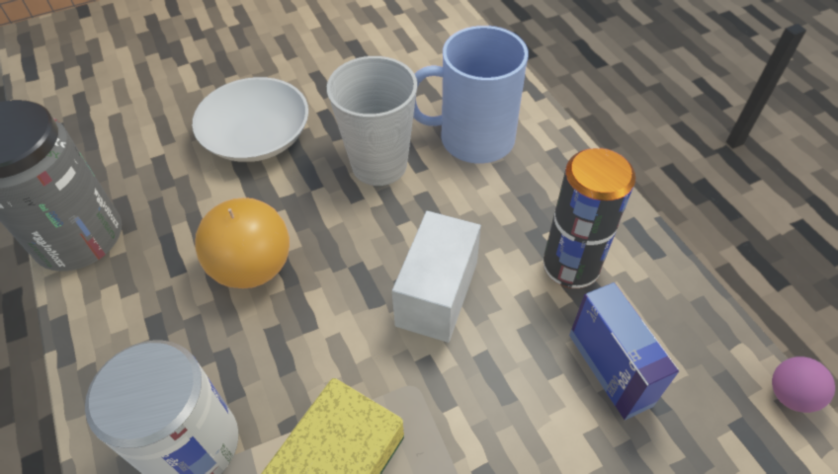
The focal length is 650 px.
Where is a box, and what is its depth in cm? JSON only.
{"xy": [436, 276], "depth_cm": 52.6}
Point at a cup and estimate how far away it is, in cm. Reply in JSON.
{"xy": [375, 133], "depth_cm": 59.1}
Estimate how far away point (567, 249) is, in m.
0.543
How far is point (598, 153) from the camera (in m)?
0.504
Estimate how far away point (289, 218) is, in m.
0.641
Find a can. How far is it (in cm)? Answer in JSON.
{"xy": [587, 215], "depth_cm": 50.0}
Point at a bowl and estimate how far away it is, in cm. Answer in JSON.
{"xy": [250, 118], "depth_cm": 71.9}
